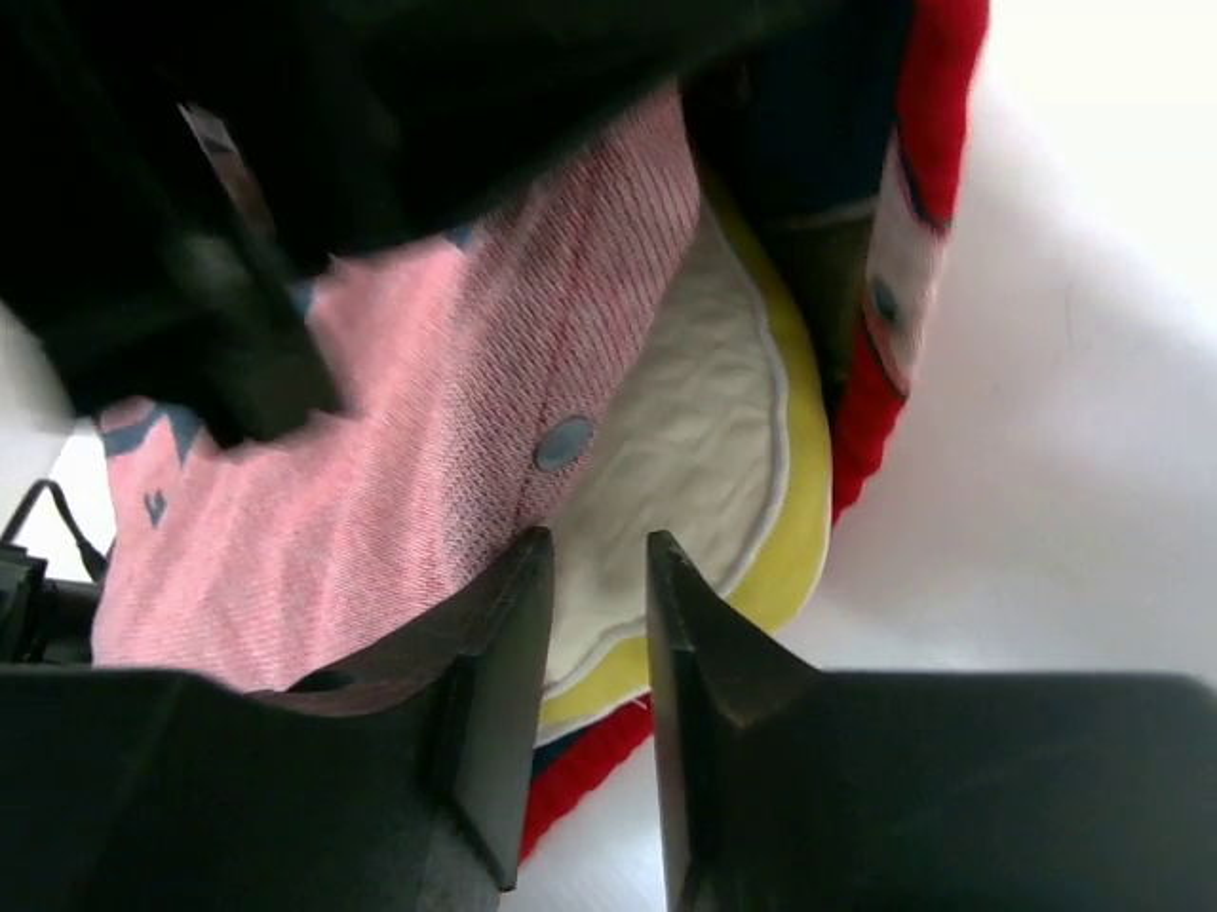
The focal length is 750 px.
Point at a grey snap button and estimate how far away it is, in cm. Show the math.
Position in the image: (563, 441)
Edges: (537, 463), (590, 424)
Apparent size = sqrt((590 - 537)^2 + (463 - 424)^2) = 66 px
Physical size: about 1.3 cm
Depth = focal length * physical size / apparent size = 750 * 1.3 / 66 = 14.8 cm
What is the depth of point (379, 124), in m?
0.07
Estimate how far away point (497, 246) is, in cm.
12.6
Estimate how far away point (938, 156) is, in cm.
11.7
